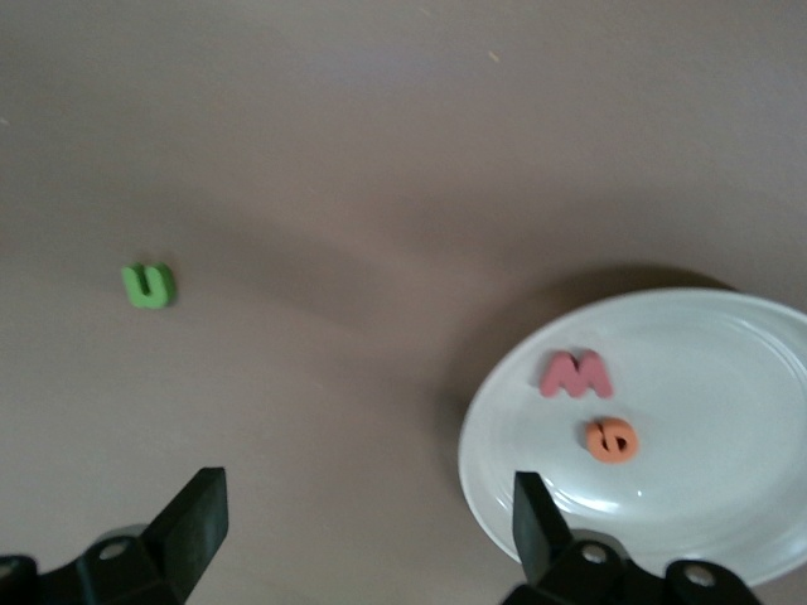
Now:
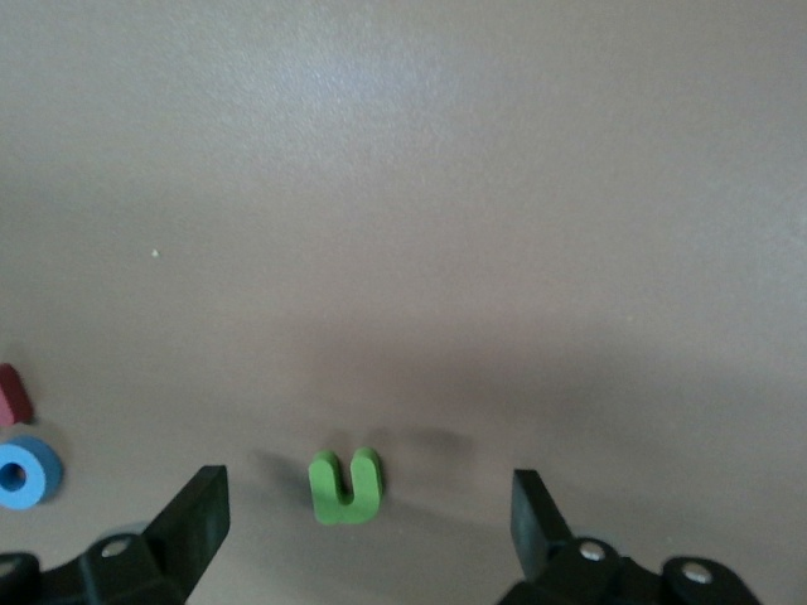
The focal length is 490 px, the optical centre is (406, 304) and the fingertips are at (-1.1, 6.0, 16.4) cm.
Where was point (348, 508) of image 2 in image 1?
[147, 297]
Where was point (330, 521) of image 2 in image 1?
[140, 304]
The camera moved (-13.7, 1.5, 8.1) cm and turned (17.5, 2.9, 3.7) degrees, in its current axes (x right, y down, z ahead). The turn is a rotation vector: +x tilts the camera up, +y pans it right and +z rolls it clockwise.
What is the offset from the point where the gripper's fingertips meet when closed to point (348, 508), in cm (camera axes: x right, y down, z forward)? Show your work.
Same point in image 1: (147, 297)
Lens distortion: small
Without the rotation = (147, 297) rotated by (-17.5, -2.9, -3.7) degrees = (105, 472)
Shift in x = 105 - 348 = -243 px
Pixels from centre = 105 - 406 = -301 px
Depth = (focal length · move right - pixels from centre · move ahead) / shift = (490 · (-13.7) - (-301) · 8.1) / (-243) = (-6713 - (-2438.1)) / (-243) = -4274.9 / (-243) = 17.6 cm
Right of the camera = (x - centre x) · depth / focal length = (348 - 406) · 17.6 / 490 = -2.1 cm
Down from the camera = (y - centre y) · depth / focal length = (508 - 304) · 17.6 / 490 = 7.3 cm
Offset = (right, down, depth) - fingertips = (-2.1, 7.3, 17.6) - (-1.1, 6.0, 16.4) = (-1.0, 1.3, 1.2) cm
If I closed now, would that point be between the fingertips? maybe
